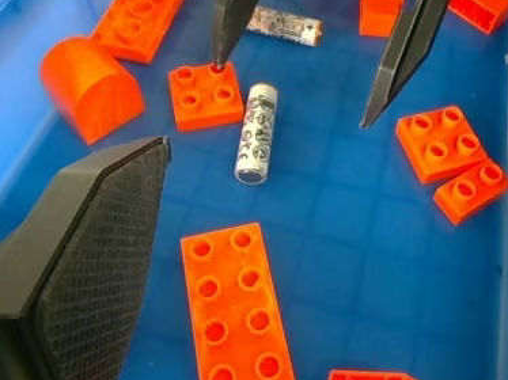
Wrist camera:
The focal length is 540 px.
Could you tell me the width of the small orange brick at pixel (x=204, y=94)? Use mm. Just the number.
31
